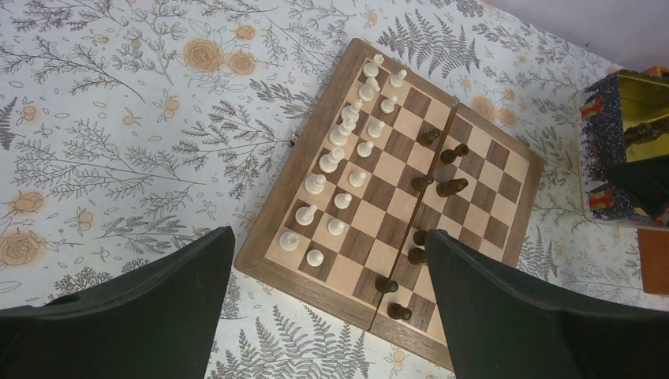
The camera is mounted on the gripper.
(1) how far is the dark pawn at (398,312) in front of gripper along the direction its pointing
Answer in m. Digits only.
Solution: 0.039
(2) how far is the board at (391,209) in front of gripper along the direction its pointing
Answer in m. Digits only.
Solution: 0.136
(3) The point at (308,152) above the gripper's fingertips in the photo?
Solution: yes
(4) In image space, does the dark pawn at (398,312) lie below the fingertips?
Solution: yes
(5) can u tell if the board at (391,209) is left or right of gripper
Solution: right
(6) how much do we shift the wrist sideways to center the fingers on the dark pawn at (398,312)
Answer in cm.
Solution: 6.1 to the right
